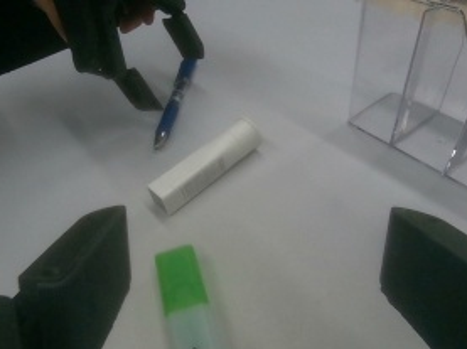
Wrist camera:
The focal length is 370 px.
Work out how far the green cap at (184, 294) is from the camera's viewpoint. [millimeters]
Around 194 millimeters.
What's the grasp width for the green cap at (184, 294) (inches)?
I'd estimate 0.9 inches.
